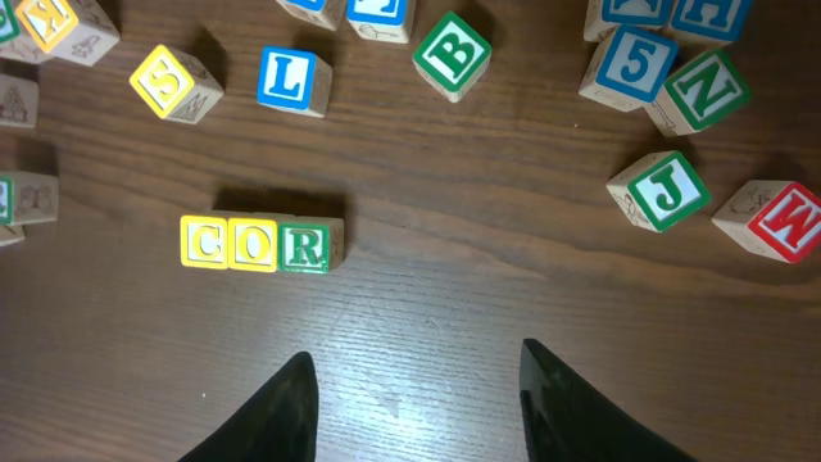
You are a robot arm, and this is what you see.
how much to nudge the hand left or right for the red-lettered cube at <783, 220>
Right by 17.9 cm.
Moving forward 5 cm along where it's aimed, does the hand stay short of the red-lettered cube at <783, 220>? True or false?
True.
